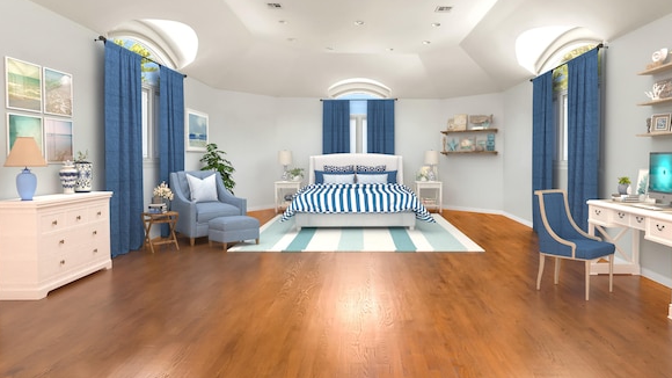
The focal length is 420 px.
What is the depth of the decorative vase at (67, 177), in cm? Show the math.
Opposite edges: (67, 161), (71, 193)
Real span ≈ 30.5 cm
Apparent span = √((71 − 67)² + (193 − 161)²) = 32 px
Distance = focal length × real span / apparent span = 420 × 30.5 / 32 = 400.3 cm
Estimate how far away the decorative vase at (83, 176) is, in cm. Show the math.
Opposite edges: (83, 160), (83, 192)
Real span ≈ 30.2 cm
Apparent span = 192 − 160 = 32 px
Distance = focal length × real span / apparent span = 420 × 30.2 / 32 = 396.4 cm
